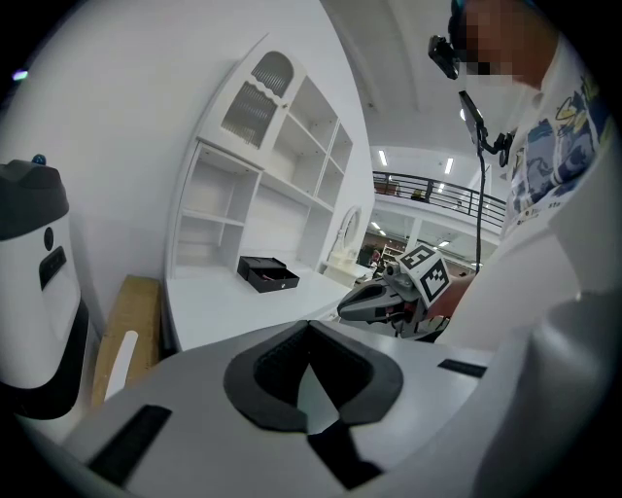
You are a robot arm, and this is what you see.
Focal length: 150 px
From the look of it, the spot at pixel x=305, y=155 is ninety-three centimetres from the camera.
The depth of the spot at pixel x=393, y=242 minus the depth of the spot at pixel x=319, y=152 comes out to four hundred six centimetres.
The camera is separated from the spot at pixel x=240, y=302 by forty-eight centimetres.
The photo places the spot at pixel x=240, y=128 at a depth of forty-six centimetres.
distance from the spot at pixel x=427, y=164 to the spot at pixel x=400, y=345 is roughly five hundred sixty-nine centimetres
